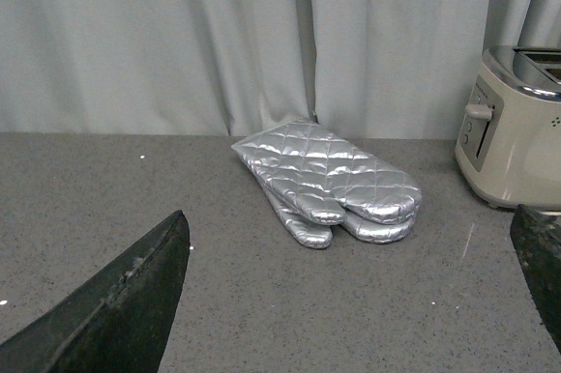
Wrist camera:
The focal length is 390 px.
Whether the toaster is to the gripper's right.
Yes

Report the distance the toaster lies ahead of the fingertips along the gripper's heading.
31.9 centimetres

